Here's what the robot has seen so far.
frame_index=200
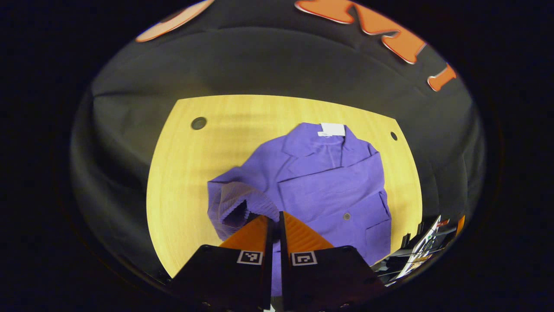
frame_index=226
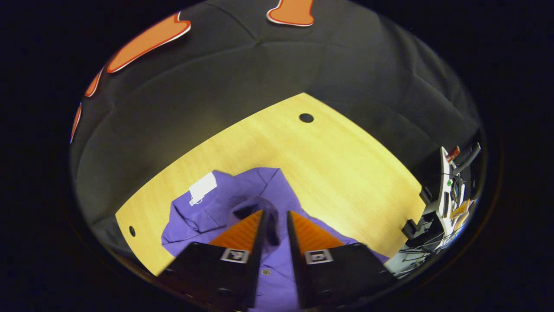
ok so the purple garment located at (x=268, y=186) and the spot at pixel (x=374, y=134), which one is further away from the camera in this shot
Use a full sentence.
Between the purple garment located at (x=268, y=186) and the spot at pixel (x=374, y=134), the object deeper in the scene is the spot at pixel (x=374, y=134).
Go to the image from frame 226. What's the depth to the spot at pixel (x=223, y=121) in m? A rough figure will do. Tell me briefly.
The spot at pixel (x=223, y=121) sits 0.39 metres from the camera.
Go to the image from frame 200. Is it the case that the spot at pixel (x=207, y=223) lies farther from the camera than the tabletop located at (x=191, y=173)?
No.
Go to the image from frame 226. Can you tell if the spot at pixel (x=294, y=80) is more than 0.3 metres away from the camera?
Yes.
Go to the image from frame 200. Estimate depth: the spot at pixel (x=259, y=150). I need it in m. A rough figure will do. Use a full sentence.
Measured from the camera, the spot at pixel (x=259, y=150) is 0.39 metres away.
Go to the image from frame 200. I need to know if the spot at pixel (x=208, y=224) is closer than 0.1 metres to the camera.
No.
